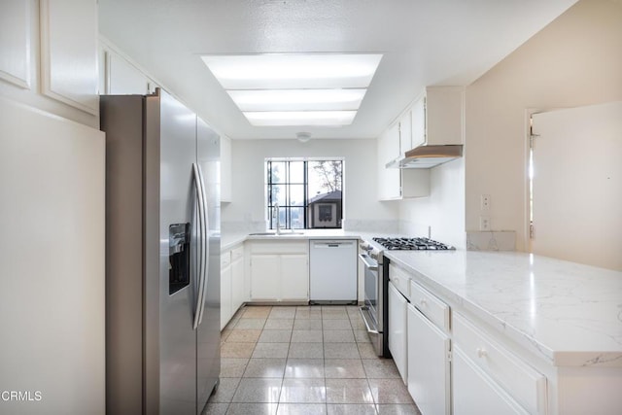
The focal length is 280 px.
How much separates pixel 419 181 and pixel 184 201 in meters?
2.34

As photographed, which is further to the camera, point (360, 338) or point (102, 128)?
point (360, 338)

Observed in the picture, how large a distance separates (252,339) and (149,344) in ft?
5.67

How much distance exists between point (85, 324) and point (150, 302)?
218 mm

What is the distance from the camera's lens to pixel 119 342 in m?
1.16

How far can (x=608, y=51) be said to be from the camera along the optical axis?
2.09 m

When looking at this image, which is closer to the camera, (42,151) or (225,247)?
(42,151)

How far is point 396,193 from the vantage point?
318 centimetres

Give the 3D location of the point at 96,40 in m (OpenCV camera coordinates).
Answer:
(-0.91, -0.71, 1.18)

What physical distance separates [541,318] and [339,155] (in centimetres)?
345

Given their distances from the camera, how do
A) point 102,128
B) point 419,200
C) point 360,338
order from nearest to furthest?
1. point 102,128
2. point 360,338
3. point 419,200

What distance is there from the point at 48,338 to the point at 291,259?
9.42ft

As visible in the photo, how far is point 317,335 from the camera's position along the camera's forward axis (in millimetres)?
2799

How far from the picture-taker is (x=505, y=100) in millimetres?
2188

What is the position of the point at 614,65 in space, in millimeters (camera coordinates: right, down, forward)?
(2305, -1077, 2107)

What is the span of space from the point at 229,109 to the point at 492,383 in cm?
282

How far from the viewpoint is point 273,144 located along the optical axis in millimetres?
4141

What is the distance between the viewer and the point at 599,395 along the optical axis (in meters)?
0.73

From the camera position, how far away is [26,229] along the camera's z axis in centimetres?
79

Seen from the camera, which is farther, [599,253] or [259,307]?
[259,307]

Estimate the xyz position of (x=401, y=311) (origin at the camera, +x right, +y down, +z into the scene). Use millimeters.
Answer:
(630, 720, 1924)

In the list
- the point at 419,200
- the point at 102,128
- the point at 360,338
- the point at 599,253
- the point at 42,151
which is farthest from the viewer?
the point at 419,200

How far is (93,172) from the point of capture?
106cm
